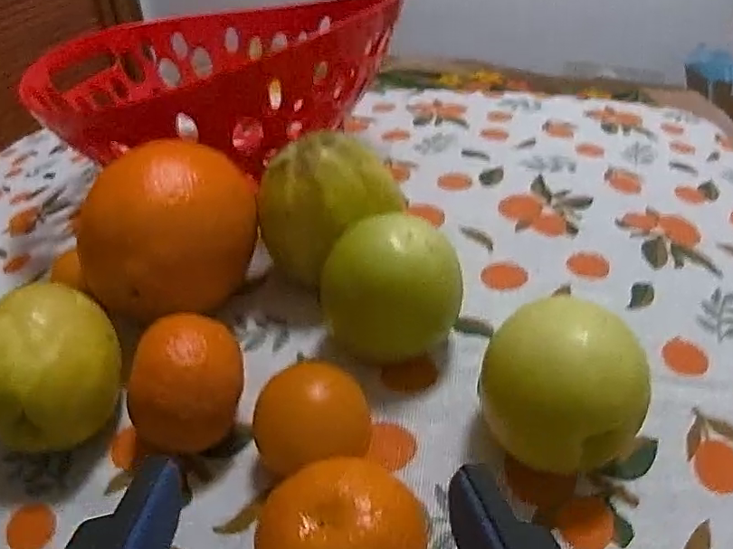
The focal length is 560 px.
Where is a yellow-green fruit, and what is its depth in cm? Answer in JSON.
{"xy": [326, 183], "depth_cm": 20.6}
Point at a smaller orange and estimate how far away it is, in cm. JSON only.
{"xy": [185, 383], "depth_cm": 16.5}
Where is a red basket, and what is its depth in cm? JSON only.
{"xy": [245, 80], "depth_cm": 22.2}
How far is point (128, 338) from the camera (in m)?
0.237
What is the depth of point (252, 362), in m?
0.217
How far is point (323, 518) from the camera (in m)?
0.125
